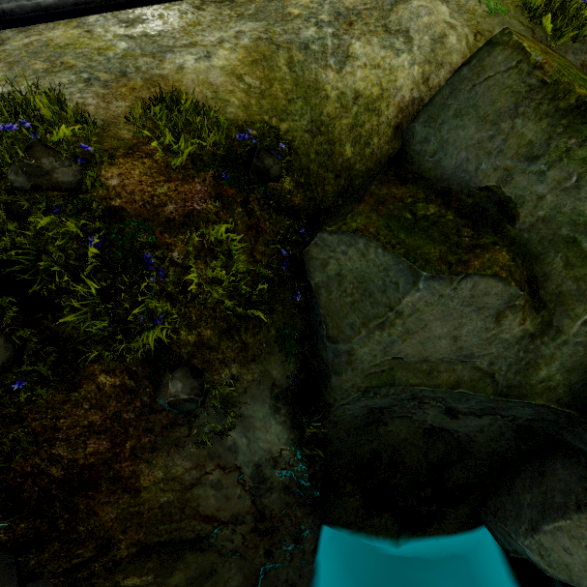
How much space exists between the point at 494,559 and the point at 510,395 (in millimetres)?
6382

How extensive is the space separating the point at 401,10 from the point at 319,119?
2781 mm

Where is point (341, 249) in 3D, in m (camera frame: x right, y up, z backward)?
(0.79, 0.70, -4.99)

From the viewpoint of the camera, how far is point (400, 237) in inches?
182

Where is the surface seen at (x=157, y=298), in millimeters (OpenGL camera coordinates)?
(-1671, -61, -3837)

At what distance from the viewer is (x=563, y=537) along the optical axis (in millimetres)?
5162

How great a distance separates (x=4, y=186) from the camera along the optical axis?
3.49 m

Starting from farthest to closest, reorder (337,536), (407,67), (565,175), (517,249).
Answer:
(337,536)
(407,67)
(517,249)
(565,175)

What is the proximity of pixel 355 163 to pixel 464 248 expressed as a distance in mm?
2677

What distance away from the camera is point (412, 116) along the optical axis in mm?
5852

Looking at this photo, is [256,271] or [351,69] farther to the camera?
[351,69]

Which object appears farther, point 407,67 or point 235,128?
point 407,67

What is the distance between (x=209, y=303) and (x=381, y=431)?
220 inches

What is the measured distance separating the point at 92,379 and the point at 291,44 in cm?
638

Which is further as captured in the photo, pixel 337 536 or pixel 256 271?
pixel 337 536

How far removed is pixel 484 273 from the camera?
4.15 m

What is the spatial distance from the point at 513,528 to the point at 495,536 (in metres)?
2.08

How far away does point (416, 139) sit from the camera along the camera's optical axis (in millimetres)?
5695

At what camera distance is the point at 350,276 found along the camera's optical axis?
5.06 meters

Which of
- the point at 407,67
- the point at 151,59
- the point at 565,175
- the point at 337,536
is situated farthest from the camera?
the point at 337,536

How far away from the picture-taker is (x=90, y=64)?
4894 mm

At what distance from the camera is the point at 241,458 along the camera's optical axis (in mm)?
5091

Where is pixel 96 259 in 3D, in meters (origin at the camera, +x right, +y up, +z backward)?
(-2.36, 0.40, -3.76)
